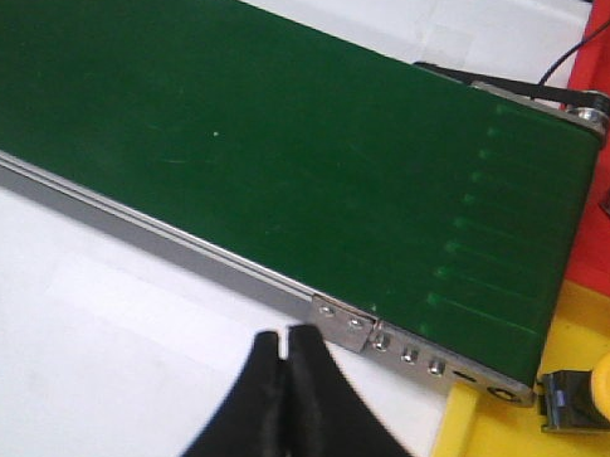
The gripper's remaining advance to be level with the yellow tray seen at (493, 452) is 6.7 inches.
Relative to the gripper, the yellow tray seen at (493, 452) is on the right.
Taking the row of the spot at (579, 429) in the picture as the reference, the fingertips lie above it.
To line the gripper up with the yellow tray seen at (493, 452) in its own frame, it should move 4.4 inches right and 6.7 inches down.
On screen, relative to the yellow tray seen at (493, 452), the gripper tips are higher.
